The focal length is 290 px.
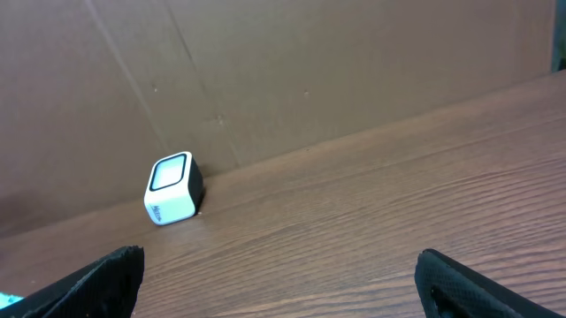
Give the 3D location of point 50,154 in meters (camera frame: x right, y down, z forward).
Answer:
(-0.538, -0.009, 0.665)

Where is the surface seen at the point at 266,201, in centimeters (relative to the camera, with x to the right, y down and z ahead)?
(-2.3, 7.5, 48.8)

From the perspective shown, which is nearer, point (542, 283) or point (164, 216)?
point (542, 283)

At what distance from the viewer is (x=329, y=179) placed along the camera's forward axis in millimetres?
483

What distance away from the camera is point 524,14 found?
51.5 cm

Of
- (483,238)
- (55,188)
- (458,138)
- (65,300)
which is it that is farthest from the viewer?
(55,188)

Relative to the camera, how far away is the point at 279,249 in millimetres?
373

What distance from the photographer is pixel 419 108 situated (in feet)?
1.939

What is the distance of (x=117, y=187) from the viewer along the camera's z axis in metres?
0.696

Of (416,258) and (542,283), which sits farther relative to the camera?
(416,258)

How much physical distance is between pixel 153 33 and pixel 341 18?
1.164 feet

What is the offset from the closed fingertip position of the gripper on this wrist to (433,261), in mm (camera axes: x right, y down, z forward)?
(46, -4, -10)

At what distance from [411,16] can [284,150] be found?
1.166 feet

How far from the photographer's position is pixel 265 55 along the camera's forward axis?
554mm

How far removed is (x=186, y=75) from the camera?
1.885ft

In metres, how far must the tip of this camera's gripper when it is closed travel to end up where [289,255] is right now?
0.278

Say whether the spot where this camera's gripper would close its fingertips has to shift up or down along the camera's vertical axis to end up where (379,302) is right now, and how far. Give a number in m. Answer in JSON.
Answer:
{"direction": "down", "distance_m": 0.100}

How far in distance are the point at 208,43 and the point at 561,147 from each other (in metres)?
0.571

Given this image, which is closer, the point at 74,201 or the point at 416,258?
the point at 416,258

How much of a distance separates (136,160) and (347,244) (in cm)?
53.0

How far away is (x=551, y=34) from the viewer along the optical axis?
1.733 feet

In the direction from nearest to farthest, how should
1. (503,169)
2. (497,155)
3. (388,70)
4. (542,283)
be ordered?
(542,283) → (503,169) → (497,155) → (388,70)

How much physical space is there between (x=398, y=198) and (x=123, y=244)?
1.571 ft

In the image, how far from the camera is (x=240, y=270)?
362mm

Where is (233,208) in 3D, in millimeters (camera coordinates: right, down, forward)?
(-83, 90, 504)

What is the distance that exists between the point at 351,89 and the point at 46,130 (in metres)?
0.676

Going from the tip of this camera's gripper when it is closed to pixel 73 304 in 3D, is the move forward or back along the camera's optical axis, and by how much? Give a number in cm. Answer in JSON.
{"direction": "back", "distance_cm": 2.9}
